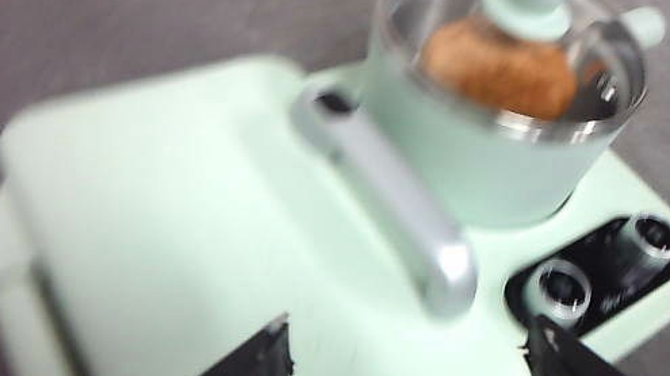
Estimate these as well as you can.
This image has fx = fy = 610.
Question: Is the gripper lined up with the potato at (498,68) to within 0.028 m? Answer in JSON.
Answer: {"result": false}

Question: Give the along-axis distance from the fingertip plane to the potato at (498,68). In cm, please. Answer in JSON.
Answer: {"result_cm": 24}

